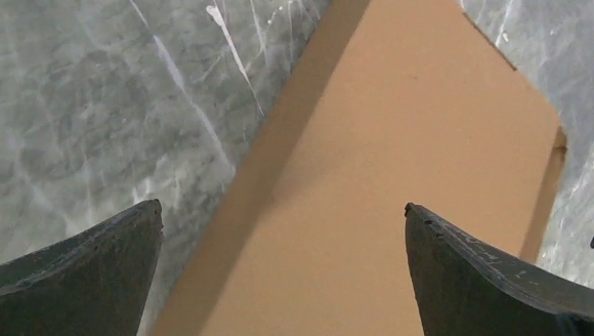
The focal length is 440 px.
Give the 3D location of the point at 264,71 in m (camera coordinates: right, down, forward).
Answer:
(-0.020, -0.060, 0.274)

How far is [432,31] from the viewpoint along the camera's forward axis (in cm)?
25.9

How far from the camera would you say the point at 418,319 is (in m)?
0.24

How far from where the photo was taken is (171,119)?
0.24 m

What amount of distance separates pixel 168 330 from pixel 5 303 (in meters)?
0.15

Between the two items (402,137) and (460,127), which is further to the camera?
(460,127)

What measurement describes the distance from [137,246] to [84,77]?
133mm

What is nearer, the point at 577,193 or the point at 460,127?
the point at 460,127

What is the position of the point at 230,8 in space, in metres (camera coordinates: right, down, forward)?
(-0.040, -0.096, 0.264)

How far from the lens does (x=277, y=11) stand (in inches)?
11.02

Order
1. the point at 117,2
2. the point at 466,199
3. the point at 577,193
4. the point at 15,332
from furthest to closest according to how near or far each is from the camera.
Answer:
the point at 577,193, the point at 466,199, the point at 117,2, the point at 15,332

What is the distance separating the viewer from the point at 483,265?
9.2 cm

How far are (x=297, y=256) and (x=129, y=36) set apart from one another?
0.15 meters

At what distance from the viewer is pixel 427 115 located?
0.25m

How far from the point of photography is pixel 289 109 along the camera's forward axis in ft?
0.81

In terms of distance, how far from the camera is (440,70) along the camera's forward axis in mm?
260

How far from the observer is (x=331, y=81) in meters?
0.22

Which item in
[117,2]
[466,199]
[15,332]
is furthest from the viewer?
[466,199]

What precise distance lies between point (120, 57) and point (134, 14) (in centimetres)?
2.5

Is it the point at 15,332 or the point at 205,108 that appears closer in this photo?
the point at 15,332

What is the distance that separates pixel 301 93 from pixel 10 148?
145 mm

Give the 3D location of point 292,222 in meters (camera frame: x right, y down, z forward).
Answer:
(-0.002, 0.026, 0.208)

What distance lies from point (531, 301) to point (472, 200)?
21.1 cm
